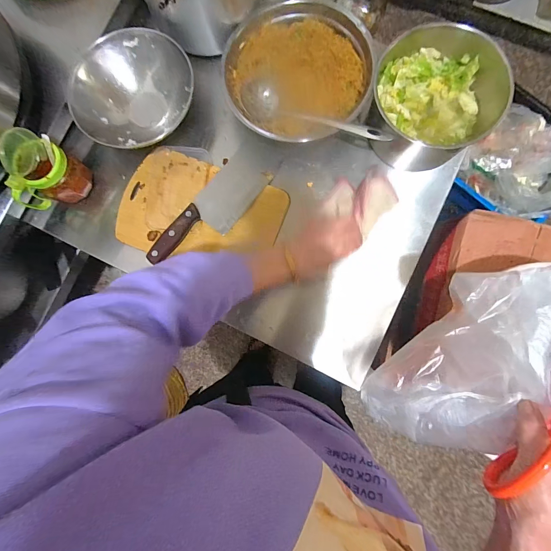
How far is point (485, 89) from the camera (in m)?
0.454
